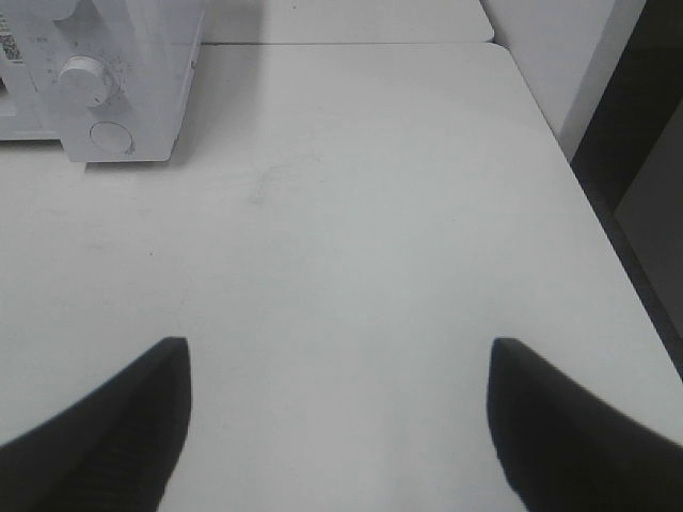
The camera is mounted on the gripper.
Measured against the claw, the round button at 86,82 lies left.
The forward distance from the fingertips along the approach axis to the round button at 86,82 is 34 cm.
